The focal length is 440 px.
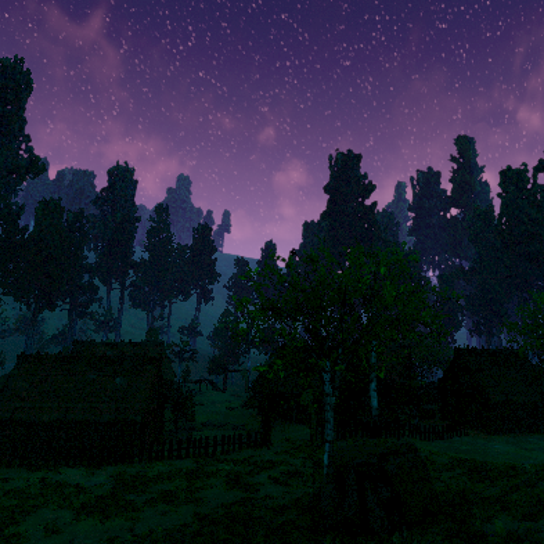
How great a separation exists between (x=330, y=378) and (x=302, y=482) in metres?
8.78

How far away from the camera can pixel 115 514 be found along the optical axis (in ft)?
67.5

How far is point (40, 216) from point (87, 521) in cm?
7052

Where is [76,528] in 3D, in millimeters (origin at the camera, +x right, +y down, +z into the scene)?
(-7865, 10234, 19450)

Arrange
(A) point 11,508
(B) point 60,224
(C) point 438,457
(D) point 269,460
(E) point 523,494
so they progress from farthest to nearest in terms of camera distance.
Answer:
(B) point 60,224 → (C) point 438,457 → (D) point 269,460 → (A) point 11,508 → (E) point 523,494

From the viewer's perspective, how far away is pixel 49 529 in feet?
64.0

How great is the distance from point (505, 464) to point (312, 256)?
65.9ft

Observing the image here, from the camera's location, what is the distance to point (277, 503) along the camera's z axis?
19.9 meters

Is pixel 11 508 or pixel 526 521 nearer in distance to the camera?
pixel 526 521

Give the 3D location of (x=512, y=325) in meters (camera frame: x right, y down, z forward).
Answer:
(25.33, 5.37, 46.36)

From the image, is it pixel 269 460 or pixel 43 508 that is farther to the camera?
pixel 269 460

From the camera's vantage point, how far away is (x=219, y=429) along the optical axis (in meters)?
50.4

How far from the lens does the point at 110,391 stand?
129ft

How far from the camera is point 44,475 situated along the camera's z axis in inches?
1019

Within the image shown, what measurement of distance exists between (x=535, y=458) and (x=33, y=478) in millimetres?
34041

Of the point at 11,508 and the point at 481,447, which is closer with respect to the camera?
the point at 11,508

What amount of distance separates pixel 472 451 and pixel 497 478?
13014 mm

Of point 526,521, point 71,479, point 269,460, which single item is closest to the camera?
point 526,521

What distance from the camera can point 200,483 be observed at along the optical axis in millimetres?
24071

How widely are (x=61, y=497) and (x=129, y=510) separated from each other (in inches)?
168

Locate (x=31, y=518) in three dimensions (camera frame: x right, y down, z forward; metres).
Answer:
(-10.42, 10.55, 20.87)

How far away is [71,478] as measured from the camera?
85.1ft

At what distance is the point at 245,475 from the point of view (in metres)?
25.2
